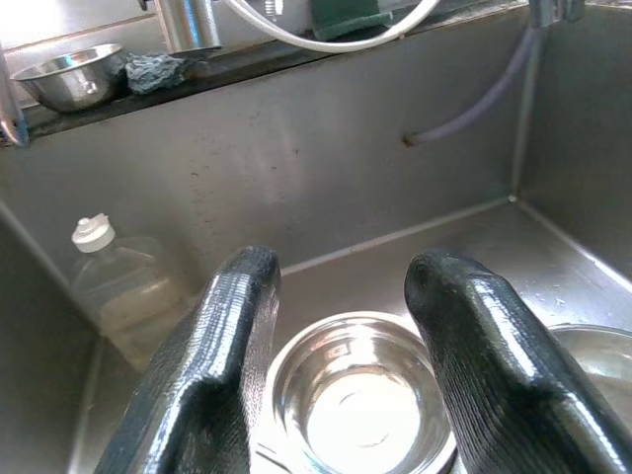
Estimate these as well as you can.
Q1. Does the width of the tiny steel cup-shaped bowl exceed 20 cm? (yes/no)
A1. No

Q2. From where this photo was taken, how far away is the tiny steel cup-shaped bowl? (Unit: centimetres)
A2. It's about 29.4 cm away.

